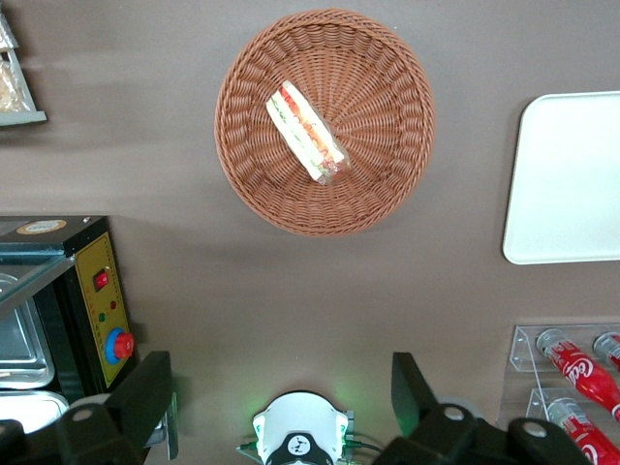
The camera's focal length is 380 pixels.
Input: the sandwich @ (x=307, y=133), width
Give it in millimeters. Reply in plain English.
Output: The span of the sandwich @ (x=307, y=133) from edge to edge is 59 mm.
